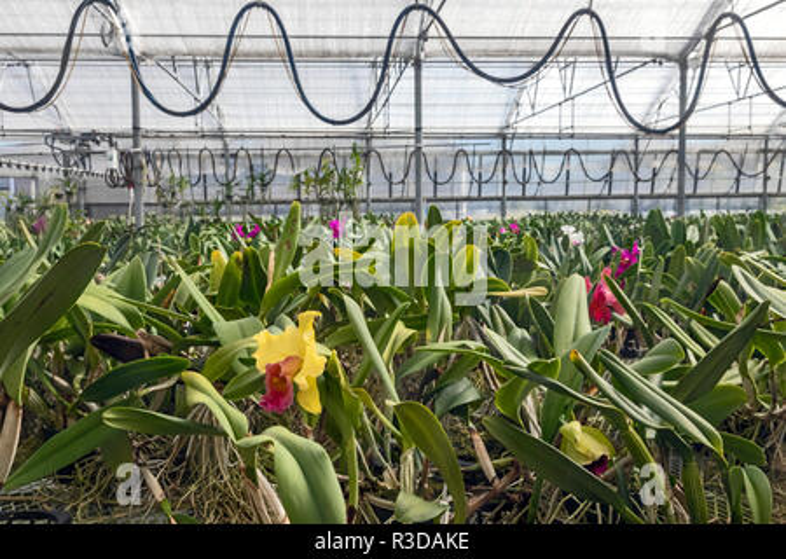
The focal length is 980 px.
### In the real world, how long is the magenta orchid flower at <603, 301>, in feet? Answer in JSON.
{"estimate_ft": 0.5}

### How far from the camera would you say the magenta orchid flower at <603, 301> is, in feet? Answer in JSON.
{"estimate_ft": 8.7}

